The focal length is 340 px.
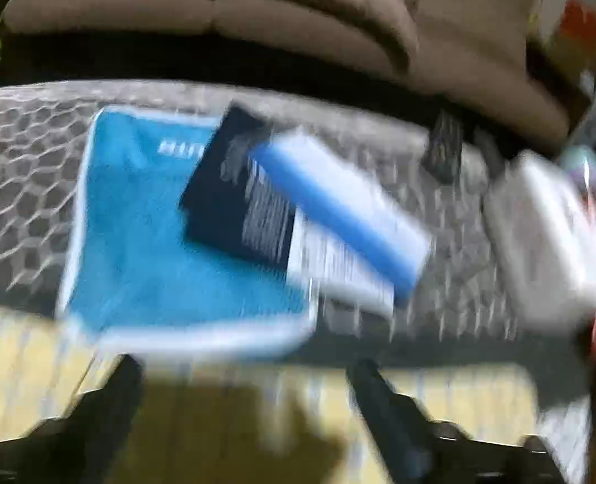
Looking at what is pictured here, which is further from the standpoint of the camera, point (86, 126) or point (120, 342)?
point (86, 126)

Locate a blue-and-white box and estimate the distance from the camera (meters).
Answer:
[339,209], 0.298 meters

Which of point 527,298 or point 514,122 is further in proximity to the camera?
point 514,122

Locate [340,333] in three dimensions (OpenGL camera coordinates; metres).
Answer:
(0.032, -0.066, -0.242)

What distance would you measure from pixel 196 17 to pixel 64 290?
75.2 cm

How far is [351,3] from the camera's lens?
63.5 centimetres

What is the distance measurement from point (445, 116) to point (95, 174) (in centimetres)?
48.2

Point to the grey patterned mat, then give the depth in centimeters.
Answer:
(21,175), 23.8 centimeters

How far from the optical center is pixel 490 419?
9.11 inches

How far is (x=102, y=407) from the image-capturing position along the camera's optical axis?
74 millimetres

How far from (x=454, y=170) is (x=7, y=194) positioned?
0.480m

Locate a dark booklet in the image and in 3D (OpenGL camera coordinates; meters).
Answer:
(238, 192), at (-0.042, 0.035, -0.241)

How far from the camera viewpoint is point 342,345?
0.236m

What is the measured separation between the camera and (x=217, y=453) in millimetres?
172

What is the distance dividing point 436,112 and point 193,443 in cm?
99.2

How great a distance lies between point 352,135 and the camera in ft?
1.276

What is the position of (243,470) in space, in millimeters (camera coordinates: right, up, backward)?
(-28, -135, -170)

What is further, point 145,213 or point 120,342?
point 145,213

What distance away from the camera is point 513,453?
0.068 metres

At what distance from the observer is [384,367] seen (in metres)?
0.236

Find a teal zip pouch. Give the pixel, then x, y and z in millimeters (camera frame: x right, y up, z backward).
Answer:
(143, 254), at (-104, -8, -216)
